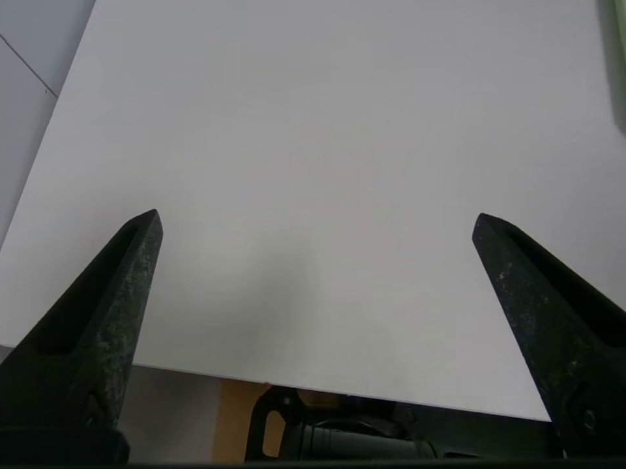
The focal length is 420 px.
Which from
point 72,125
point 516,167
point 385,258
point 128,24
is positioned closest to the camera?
point 385,258

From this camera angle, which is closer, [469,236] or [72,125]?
[469,236]

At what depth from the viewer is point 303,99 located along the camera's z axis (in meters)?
0.314

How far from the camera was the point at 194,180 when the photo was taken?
0.960ft

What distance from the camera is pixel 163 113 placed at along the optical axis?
0.314 meters

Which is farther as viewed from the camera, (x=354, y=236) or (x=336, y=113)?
(x=336, y=113)

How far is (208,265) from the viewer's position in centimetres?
27.0

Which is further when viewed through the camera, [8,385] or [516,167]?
[516,167]

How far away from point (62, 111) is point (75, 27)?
0.271 ft

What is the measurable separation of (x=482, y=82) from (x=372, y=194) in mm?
122

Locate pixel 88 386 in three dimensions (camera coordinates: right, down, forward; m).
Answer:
(-0.039, 0.026, 0.070)

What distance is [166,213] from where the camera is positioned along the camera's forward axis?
0.284m

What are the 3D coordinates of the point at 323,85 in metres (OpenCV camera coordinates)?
(0.008, -0.113, 0.318)

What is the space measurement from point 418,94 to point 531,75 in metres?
0.083

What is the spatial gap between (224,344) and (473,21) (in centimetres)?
30.5

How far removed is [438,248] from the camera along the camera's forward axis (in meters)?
0.270

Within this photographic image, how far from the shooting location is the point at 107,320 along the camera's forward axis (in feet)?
0.260

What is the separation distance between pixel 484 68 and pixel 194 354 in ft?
0.941

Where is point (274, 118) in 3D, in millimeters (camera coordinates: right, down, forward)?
(-28, -85, 309)

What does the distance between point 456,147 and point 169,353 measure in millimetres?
233

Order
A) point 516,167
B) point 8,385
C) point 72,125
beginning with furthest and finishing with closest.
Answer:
1. point 72,125
2. point 516,167
3. point 8,385

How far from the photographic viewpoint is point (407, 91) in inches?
12.34

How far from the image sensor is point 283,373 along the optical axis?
245 mm
